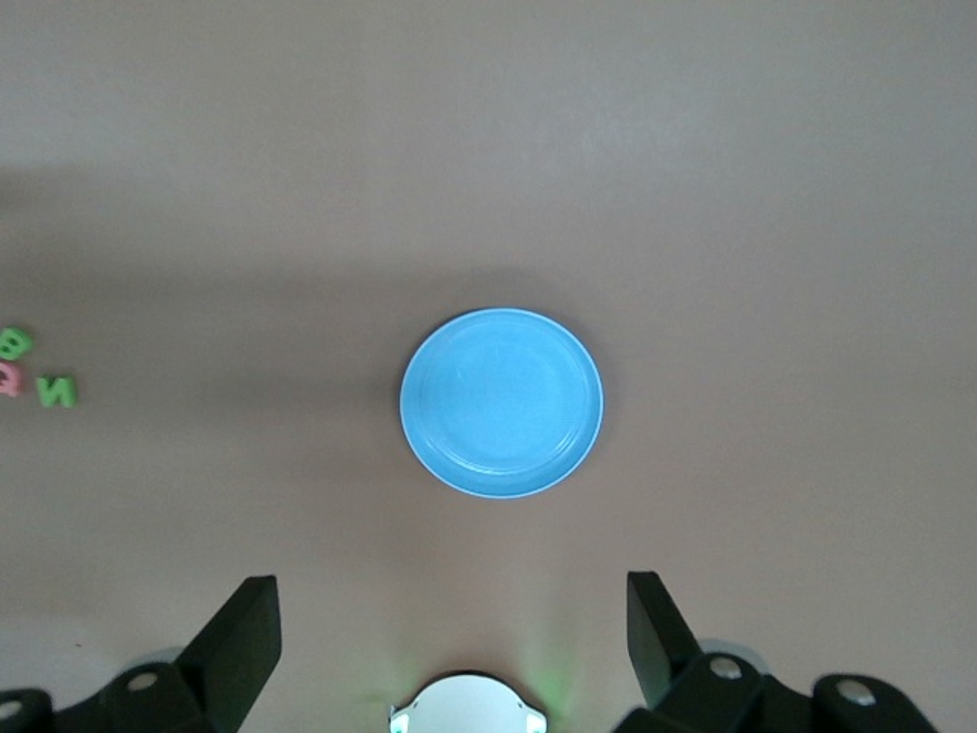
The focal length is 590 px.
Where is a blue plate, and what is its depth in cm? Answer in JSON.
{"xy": [499, 393], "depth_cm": 59.8}
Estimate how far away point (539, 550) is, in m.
0.654
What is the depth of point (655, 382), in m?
0.600
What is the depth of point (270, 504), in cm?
63.6
